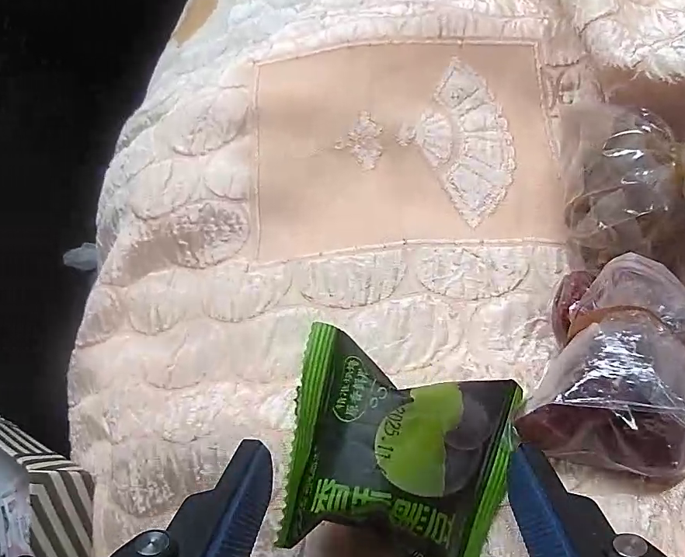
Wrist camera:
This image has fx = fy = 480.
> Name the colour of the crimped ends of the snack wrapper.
Green
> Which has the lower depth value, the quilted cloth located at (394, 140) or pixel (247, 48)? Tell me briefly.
It looks like the quilted cloth located at (394, 140) is nearer.
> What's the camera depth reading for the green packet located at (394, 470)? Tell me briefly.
Its depth is about 0.106 m.
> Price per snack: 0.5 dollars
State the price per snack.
0.5 dollars
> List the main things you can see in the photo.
Wrapped snack, tied plastic bags, quilted cloth, striped item, gripper jaws
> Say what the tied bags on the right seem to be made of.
They seem to be made of clear plastic.
